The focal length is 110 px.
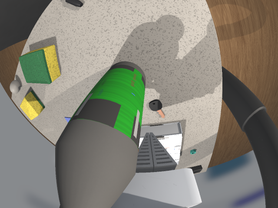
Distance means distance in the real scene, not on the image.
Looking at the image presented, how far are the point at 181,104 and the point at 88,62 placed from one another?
0.162 m

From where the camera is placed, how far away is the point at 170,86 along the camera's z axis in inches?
6.05

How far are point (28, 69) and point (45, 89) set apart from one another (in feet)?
0.245

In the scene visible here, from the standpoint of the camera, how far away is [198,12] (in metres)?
0.081

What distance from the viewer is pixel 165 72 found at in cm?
14.0

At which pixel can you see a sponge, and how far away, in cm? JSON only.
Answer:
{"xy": [40, 65], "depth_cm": 11.0}

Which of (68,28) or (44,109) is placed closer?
(68,28)

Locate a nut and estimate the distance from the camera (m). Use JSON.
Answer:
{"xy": [192, 151], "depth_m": 0.262}

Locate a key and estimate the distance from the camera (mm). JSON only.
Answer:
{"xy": [156, 107], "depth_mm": 176}

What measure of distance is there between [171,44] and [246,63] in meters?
1.536

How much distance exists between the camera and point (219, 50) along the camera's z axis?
0.349 feet

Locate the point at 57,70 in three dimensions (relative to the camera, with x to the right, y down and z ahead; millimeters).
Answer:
(-139, -57, 142)

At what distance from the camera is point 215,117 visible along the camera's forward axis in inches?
7.15

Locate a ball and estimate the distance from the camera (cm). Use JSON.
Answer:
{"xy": [18, 86], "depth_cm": 16.3}

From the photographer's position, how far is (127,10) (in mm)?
92

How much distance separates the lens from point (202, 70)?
0.424 ft

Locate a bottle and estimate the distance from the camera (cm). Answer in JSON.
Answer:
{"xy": [102, 141], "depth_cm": 4.9}

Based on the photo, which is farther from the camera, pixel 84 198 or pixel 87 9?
pixel 87 9

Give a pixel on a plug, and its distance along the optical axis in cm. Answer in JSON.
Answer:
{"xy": [75, 2], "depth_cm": 7.5}

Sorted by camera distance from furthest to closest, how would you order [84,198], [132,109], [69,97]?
[69,97] → [132,109] → [84,198]

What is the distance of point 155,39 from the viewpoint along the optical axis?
0.113 metres

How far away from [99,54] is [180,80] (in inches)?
4.71

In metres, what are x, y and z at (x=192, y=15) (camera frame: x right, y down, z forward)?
(0.063, -0.105, 0.086)
